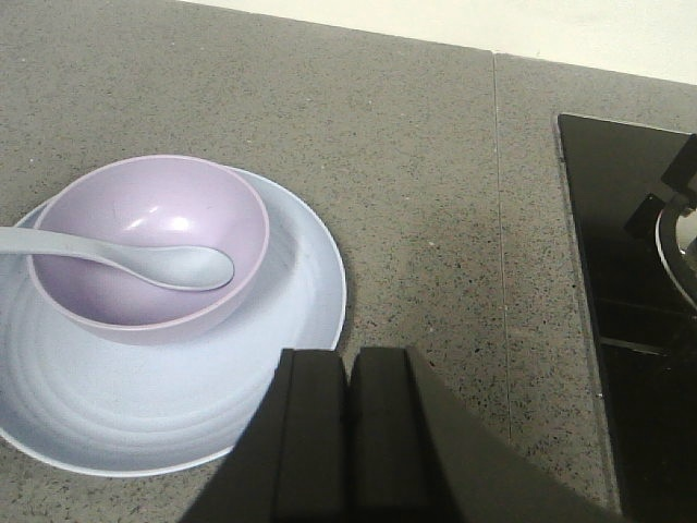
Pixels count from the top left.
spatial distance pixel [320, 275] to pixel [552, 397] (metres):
0.168
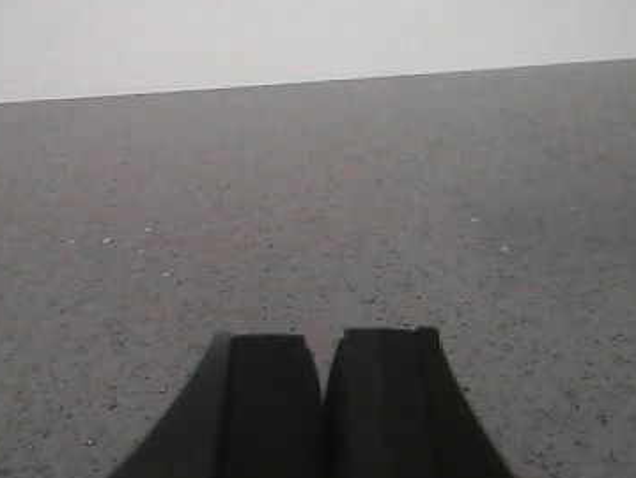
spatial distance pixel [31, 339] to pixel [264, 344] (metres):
0.278
